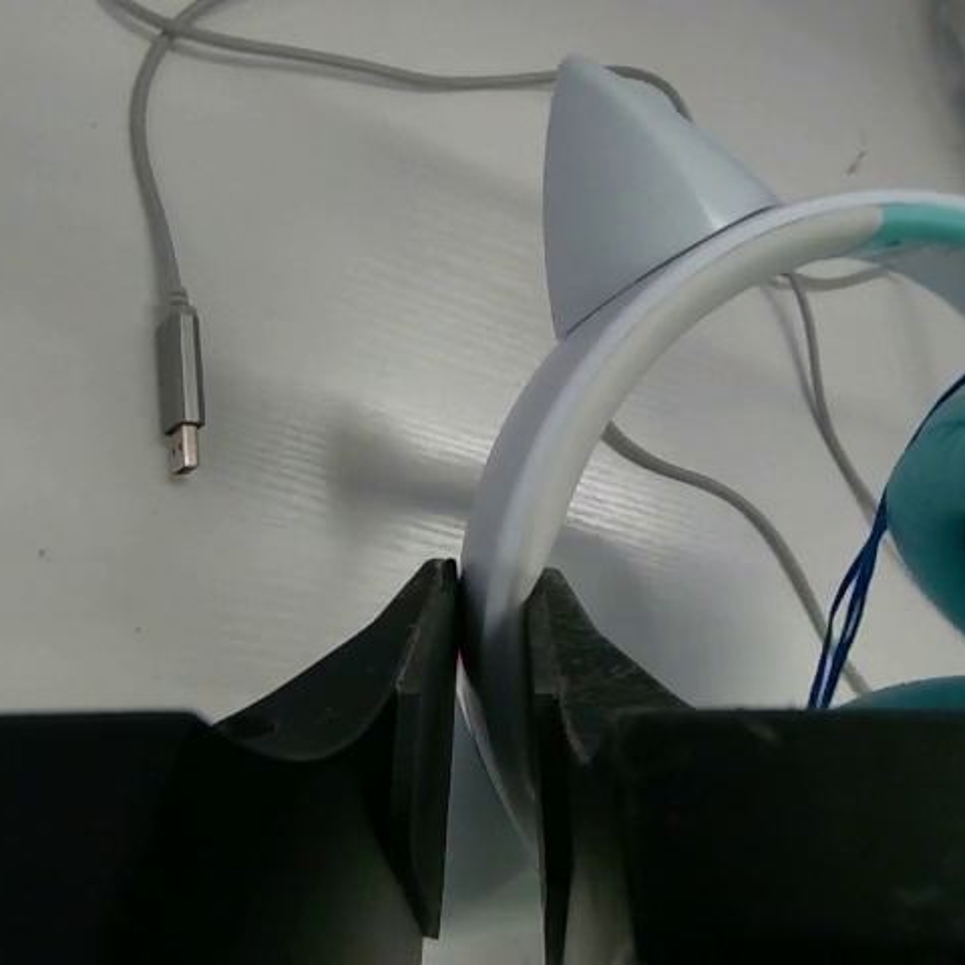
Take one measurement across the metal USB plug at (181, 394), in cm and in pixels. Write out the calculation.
Real size: about 4.8 cm
Edge pixels: (175, 306), (187, 473)
Apparent size = sqrt((187 - 175)^2 + (473 - 306)^2) = 167 px
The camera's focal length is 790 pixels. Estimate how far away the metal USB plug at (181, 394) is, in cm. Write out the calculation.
Depth = focal length * real size / apparent size = 790 * 4.8 / 167 = 22.7 cm
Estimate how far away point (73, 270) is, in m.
0.23
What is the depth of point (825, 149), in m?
0.36
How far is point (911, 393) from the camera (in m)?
0.36
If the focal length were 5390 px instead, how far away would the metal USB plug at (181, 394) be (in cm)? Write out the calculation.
Depth = focal length * real size / apparent size = 5390 * 4.8 / 167 = 154.9 cm
